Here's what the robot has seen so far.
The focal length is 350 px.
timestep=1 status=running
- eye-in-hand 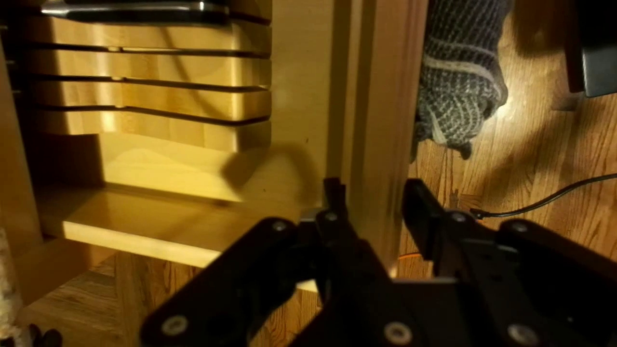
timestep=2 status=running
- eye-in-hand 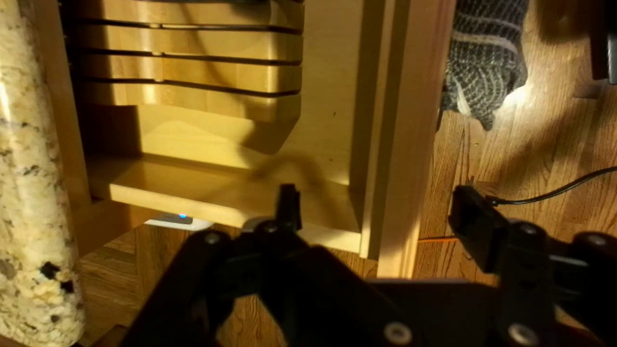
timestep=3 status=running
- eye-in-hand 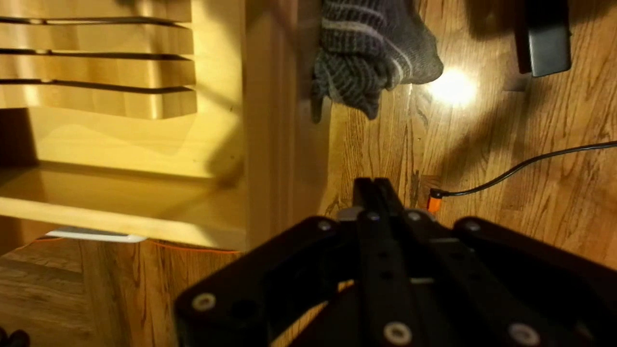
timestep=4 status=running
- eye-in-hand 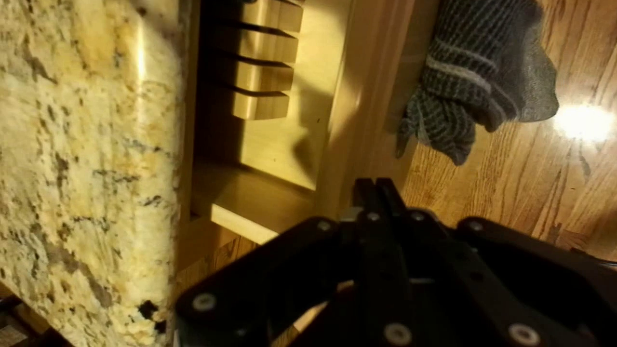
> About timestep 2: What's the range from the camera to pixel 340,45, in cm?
I'd say 27.0 cm.
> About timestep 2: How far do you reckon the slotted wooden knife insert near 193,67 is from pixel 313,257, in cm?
~24.1 cm
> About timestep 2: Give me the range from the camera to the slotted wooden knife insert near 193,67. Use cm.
The camera is 28.8 cm from the slotted wooden knife insert near 193,67.
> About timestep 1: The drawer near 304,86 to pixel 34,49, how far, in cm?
Roughly 19.8 cm.
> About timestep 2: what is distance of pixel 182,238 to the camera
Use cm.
Estimated at 141.3 cm.
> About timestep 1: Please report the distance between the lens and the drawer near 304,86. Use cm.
Its depth is about 25.3 cm.
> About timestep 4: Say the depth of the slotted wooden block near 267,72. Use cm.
I'd estimate 25.3 cm.
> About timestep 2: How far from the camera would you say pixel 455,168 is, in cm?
102.1 cm or so.
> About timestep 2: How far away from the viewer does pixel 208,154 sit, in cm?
Depth: 34.7 cm.
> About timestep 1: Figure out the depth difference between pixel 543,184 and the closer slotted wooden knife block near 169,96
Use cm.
That's about 67.9 cm.
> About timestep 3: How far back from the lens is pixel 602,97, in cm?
Pixel 602,97 sits about 88.1 cm away.
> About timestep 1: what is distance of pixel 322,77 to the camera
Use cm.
It's roughly 24.6 cm from the lens.
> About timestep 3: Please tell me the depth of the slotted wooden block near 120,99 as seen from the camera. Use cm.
Approximately 26.2 cm.
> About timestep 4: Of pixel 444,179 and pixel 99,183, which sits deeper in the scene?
That would be pixel 444,179.
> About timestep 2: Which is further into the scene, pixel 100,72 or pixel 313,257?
It would be pixel 100,72.
